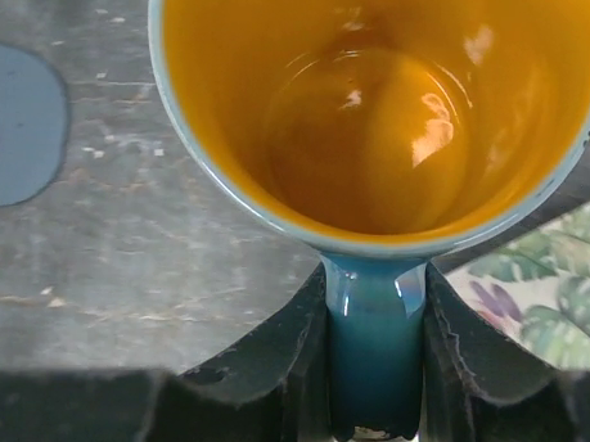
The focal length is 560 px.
Between pixel [464, 380] and pixel [5, 149], the one lying at greater depth is pixel [5, 149].
From the viewpoint of this photo, pixel [295, 176] is 14 centimetres away.
Seen from the camera, pixel [207, 330] lies at a depth of 29 centimetres.
The Euclidean distance from pixel [449, 68] to pixel [5, 149] measures 25 centimetres.
The distance between the lens and pixel [333, 337] is 11 centimetres.
Between pixel [113, 252] and pixel [449, 68], the one lying at greater depth is pixel [113, 252].
Going straight from pixel [207, 330] to pixel [333, 337] covers 19 centimetres.
Straight-line distance, pixel [113, 252] to pixel [295, 176]: 19 centimetres.
